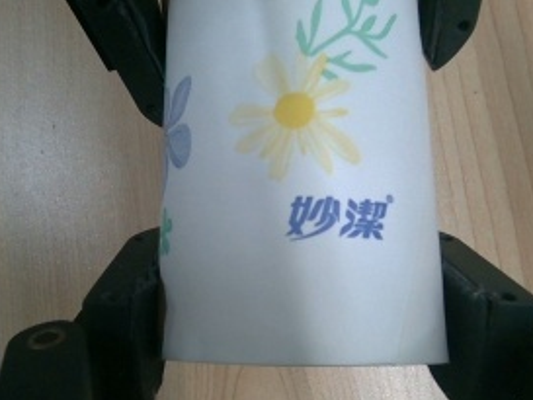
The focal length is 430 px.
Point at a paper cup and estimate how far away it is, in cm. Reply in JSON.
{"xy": [301, 266], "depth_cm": 6.1}
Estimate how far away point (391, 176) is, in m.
0.065
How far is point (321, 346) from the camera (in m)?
0.060
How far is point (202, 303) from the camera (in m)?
0.066
